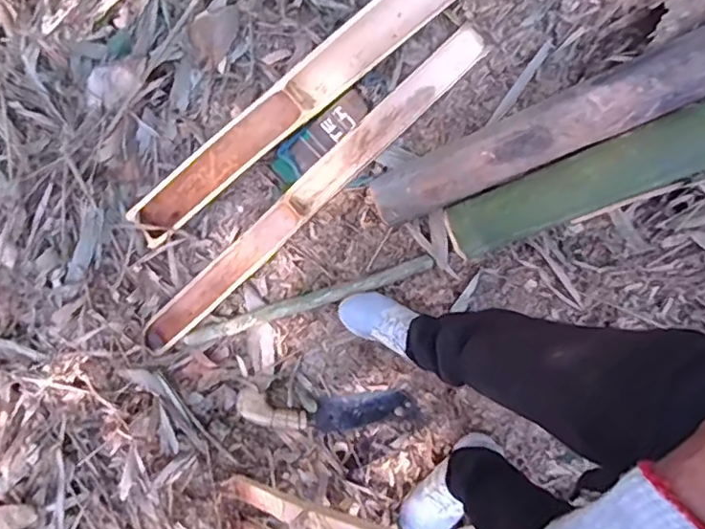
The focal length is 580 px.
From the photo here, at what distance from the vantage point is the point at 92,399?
122.6 cm

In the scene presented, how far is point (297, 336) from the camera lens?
1283 millimetres

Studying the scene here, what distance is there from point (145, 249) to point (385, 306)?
1.879ft

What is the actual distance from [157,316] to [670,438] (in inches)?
41.99

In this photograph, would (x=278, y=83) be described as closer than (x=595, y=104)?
No

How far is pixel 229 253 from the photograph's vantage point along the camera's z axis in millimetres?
1277

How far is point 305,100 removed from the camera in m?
1.251

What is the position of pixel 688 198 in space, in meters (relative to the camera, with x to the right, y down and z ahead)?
(0.595, -0.122, 1.129)

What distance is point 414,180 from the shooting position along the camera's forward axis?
1153 mm

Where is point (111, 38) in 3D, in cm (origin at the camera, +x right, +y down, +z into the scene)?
(-60.8, -57.0, 136.3)

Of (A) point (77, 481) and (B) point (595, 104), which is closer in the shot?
(B) point (595, 104)

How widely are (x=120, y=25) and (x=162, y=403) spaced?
3.076ft

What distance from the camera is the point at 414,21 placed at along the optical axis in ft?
4.023

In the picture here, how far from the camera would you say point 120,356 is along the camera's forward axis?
126.0cm

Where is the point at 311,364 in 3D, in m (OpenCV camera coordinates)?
(-0.095, 0.218, 1.277)

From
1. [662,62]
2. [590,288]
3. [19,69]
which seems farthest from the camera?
[19,69]

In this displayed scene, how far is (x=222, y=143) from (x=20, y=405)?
779mm

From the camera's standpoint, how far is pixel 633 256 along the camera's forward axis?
1.185 metres

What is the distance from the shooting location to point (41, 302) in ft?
4.108

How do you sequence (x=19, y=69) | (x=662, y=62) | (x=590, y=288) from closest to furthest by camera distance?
(x=662, y=62), (x=590, y=288), (x=19, y=69)

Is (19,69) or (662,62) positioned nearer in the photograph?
(662,62)

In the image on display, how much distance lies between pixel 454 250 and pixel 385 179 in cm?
19.9

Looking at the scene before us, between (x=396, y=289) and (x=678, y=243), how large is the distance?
1.707 ft
